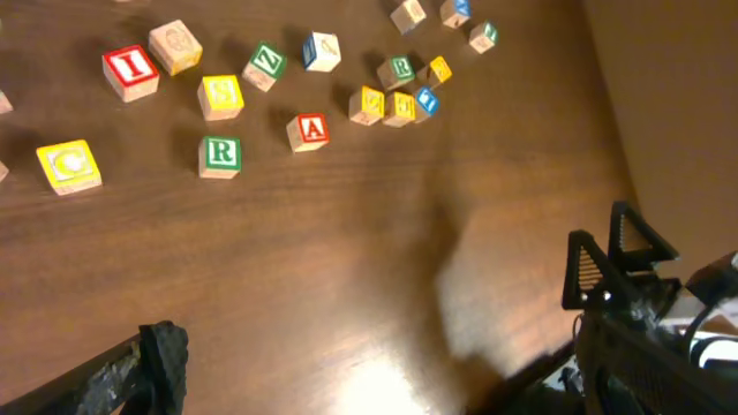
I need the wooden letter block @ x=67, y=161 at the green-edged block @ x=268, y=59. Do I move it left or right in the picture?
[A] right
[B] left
A
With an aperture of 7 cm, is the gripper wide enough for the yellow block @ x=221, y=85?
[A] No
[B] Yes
B
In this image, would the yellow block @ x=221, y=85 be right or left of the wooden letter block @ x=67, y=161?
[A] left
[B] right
B
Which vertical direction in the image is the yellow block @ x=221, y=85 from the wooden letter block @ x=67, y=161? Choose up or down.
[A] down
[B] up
B
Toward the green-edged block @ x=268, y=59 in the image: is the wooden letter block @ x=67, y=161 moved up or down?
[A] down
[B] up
B
